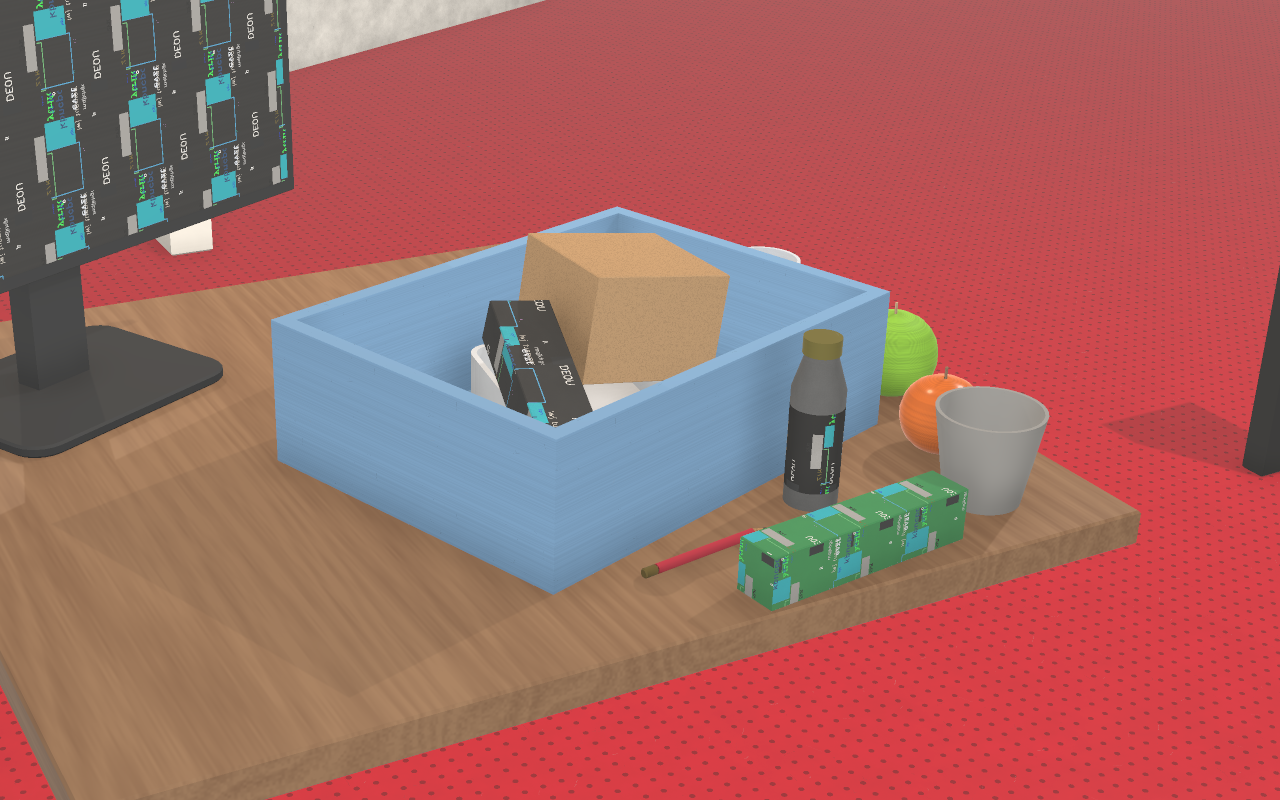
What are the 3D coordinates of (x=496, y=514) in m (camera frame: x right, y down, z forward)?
(-0.101, 0.081, 1.317)

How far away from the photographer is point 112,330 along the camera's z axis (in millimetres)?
1681

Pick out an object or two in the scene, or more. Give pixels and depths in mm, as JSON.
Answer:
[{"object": "bottle", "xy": [816, 424], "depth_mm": 1399}, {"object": "box", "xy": [850, 539], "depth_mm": 1315}]

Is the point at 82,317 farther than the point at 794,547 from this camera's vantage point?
Yes

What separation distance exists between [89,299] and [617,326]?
223.2 centimetres

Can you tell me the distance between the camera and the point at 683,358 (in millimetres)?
1505

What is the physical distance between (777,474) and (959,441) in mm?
153

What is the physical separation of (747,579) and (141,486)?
1.566 ft

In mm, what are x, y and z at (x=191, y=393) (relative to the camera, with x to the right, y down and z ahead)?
(-381, -6, 1585)

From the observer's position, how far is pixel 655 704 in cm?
229.6

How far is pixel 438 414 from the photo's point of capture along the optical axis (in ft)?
4.354

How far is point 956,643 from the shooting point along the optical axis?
2452mm

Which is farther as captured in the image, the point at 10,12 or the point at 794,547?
the point at 10,12

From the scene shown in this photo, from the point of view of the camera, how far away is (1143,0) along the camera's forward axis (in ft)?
20.461

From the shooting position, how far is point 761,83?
16.600 ft

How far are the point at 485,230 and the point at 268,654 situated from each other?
8.903 ft

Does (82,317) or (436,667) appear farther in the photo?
(82,317)

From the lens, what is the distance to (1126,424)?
3106mm
